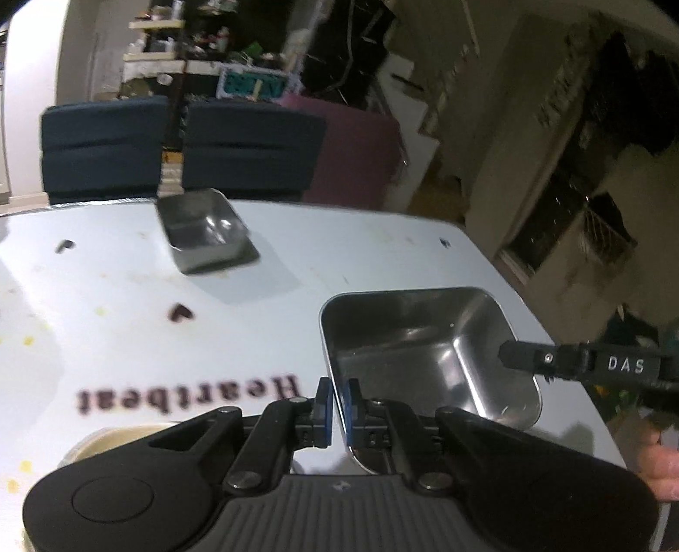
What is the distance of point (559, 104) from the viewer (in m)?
1.442

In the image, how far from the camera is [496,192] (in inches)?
101.51

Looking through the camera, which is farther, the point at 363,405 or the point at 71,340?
the point at 71,340

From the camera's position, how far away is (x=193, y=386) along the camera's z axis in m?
0.269

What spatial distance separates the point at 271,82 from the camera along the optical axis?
162.2 cm

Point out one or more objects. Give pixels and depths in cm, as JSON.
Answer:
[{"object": "rectangular steel tray", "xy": [424, 354], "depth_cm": 21.3}]

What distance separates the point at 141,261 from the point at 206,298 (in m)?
0.112

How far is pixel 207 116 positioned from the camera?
702mm

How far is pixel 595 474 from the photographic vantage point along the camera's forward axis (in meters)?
0.045

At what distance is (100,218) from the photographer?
399 millimetres

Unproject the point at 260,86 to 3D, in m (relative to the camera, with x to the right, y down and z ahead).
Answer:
(-0.450, -1.107, 1.613)

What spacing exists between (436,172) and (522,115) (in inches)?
38.61

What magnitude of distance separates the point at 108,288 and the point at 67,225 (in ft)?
0.580

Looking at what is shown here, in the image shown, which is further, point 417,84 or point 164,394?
point 417,84

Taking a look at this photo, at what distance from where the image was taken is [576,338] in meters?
1.862

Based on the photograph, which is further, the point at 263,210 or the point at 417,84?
the point at 417,84

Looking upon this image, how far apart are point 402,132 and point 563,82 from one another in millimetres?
1190

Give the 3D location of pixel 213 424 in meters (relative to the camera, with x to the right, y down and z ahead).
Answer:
(-0.037, 0.043, 0.083)
